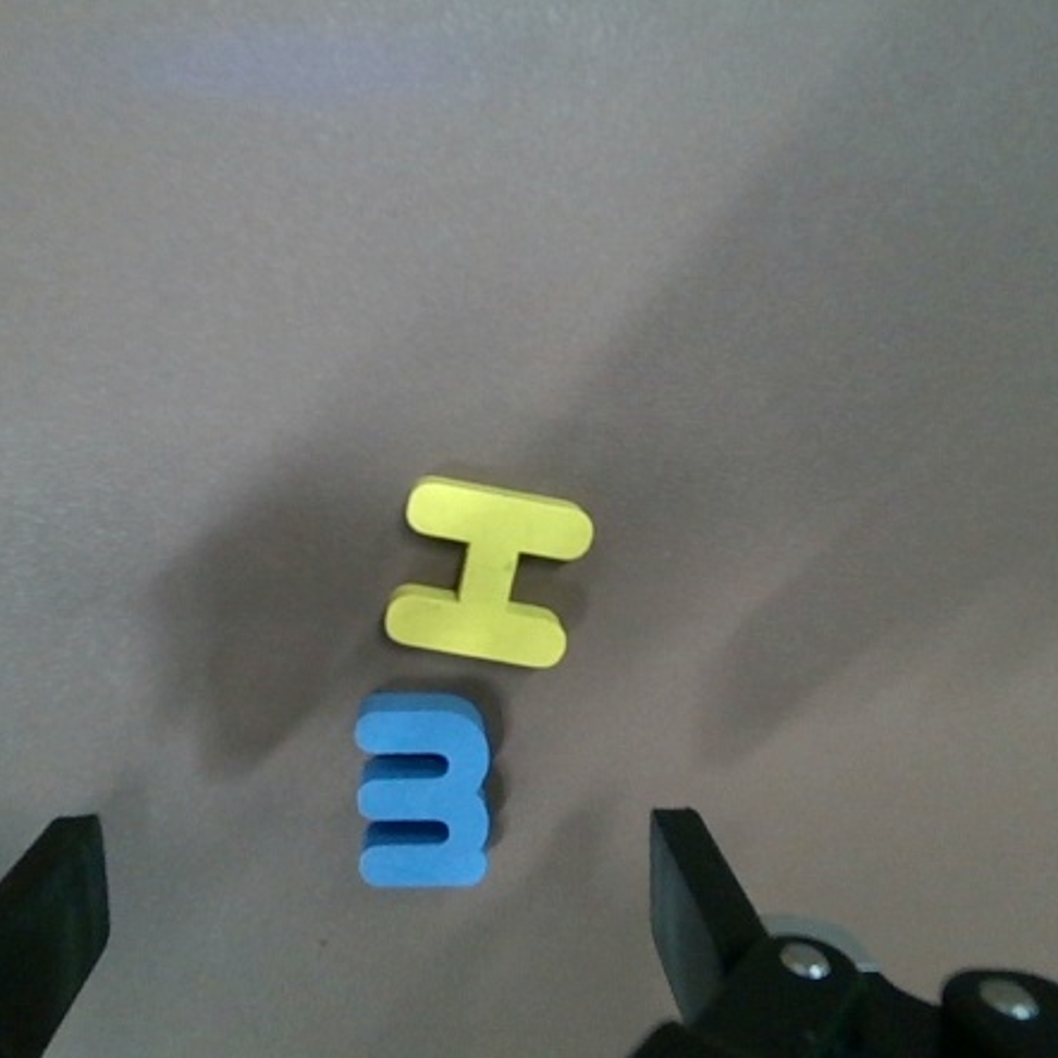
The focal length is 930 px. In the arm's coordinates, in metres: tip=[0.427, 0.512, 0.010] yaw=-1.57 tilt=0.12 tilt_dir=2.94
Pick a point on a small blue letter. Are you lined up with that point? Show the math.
Small blue letter: pixel (421, 736)
Spot straight below the gripper: (381, 806)
Gap right in the picture ≈ 0.007 m
Gap up in the picture ≈ 0.014 m
Picture right, in the arm's axes = (cos(yaw), sin(yaw)) = (cos(-1.57), sin(-1.57)) = (0.001, -1.000)
Picture up, in the arm's axes = (-sin(yaw), cos(yaw)) = (1.000, 0.001)
Move = gap right * picture right + gap up * picture up = 0.007 * (0.001, -1.000) + 0.014 * (1.000, 0.001) = (0.014, -0.007) m
Target = tip + move = (0.427, 0.512) + (0.014, -0.007) = (0.441, 0.505) m
Distance to move = sqrt(0.014^2 + (-0.007)^2) = 0.016 m
Lined up (within 0.02 m)? 0.016 < 0.02, so yes
